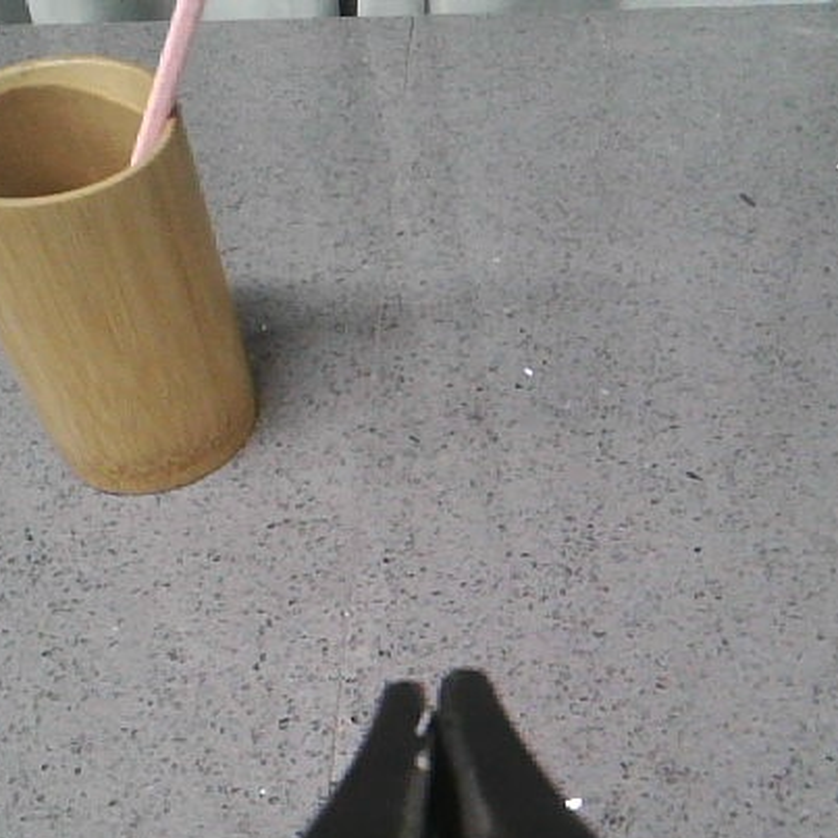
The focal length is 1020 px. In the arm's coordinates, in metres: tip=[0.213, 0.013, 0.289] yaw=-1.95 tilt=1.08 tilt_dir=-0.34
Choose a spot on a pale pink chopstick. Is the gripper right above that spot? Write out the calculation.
Pale pink chopstick: at (152, 123)
Going straight down, the gripper lands: below the image
Error right in the image ≈ -0.087 m
Error up in the image ≈ 0.221 m
Image right, in the arm's axes = (cos(yaw), sin(yaw)) = (cos(-1.95), sin(-1.95)) = (-0.370, -0.929)
Image up, in the arm's axes = (-sin(yaw), cos(yaw)) = (0.929, -0.370)
Move = error right * image right + error up * image up = -0.087 * (-0.370, -0.929) + 0.221 * (0.929, -0.370) = (0.237, -0.001) m
Target = tip + move = (0.213, 0.013) + (0.237, -0.001) = (0.450, 0.012) m
Distance to move = sqrt(0.237^2 + (-0.001)^2) = 0.237 m
Lined up (within 0.02 m)? 0.237 >= 0.02, so no
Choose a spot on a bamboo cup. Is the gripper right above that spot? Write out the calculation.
Bamboo cup: at (88, 254)
Going straight down, the gripper lands: below the image
Error right in the image ≈ -0.106 m
Error up in the image ≈ 0.188 m
Image right, in the arm's axes = (cos(yaw), sin(yaw)) = (cos(-1.95), sin(-1.95)) = (-0.370, -0.929)
Image up, in the arm's axes = (-sin(yaw), cos(yaw)) = (0.929, -0.370)
Move = error right * image right + error up * image up = -0.106 * (-0.370, -0.929) + 0.188 * (0.929, -0.370) = (0.214, 0.029) m
Target = tip + move = (0.213, 0.013) + (0.214, 0.029) = (0.427, 0.042) m
Distance to move = sqrt(0.214^2 + 0.029^2) = 0.216 m
Lined up (within 0.02 m)? 0.216 >= 0.02, so no
